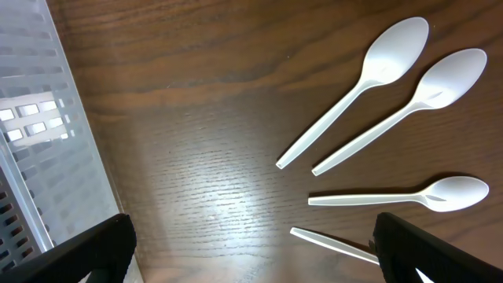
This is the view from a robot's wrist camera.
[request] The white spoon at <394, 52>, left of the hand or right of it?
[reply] right
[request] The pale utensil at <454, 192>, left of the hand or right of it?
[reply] right
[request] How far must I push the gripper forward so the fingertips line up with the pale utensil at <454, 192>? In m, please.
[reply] approximately 0.125 meters
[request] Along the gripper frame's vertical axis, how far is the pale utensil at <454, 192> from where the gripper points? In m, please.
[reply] down 0.072 meters
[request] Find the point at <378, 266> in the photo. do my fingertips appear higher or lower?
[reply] higher
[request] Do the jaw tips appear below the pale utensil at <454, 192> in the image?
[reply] yes
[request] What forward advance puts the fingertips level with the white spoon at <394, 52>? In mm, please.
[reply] approximately 143 millimeters
